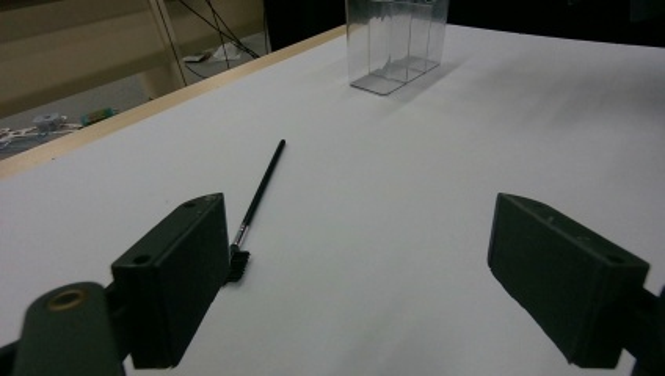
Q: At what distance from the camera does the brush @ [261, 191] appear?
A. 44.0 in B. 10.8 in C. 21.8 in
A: B. 10.8 in
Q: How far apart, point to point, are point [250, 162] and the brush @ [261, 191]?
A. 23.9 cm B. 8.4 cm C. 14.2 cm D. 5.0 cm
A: D. 5.0 cm
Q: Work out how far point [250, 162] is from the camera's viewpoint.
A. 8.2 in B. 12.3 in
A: B. 12.3 in
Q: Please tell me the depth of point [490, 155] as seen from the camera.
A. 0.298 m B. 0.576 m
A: A. 0.298 m
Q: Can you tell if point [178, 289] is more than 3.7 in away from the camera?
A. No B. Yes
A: A. No
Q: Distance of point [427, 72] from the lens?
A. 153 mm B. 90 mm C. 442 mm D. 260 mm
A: C. 442 mm
